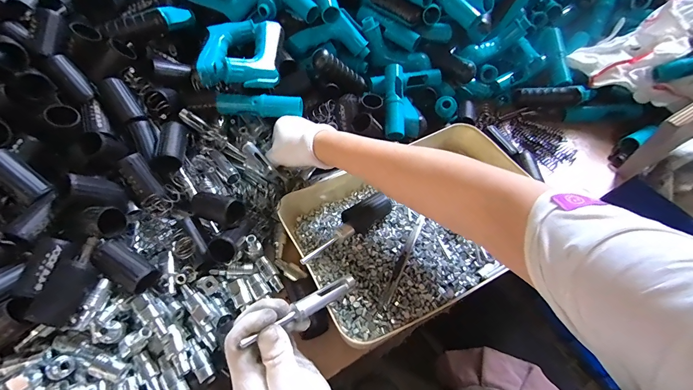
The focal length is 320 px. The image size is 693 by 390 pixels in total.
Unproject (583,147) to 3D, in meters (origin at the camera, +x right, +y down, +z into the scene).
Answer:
(0.402, -0.081, 0.549)

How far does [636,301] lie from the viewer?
0.189 meters

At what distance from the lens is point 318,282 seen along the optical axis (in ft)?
1.224

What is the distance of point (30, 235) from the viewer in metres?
0.343

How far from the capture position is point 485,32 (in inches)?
22.56

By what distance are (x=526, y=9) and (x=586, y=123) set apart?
24.7cm

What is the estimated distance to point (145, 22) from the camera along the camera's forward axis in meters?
0.448

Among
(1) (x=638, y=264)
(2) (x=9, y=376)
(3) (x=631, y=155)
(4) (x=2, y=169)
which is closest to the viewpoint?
(1) (x=638, y=264)

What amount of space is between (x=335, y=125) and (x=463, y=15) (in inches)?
11.07

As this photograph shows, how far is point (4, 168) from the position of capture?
1.142 ft

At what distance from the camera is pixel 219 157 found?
47.1 cm

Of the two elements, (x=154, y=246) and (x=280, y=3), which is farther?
(x=280, y=3)

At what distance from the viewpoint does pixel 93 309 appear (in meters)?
0.335

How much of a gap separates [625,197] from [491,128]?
0.351 m

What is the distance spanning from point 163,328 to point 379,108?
39.8cm

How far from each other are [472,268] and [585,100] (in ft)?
1.313

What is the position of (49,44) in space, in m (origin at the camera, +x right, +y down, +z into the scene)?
(-0.373, -0.189, 0.406)

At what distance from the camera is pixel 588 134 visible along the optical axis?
567 mm

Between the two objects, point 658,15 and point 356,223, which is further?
point 658,15

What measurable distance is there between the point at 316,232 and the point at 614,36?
64.7 cm

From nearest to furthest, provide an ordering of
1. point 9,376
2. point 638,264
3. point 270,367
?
point 638,264 → point 270,367 → point 9,376

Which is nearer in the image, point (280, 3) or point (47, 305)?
point (47, 305)

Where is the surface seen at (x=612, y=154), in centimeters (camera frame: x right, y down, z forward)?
(43.6, -6.7, 53.1)
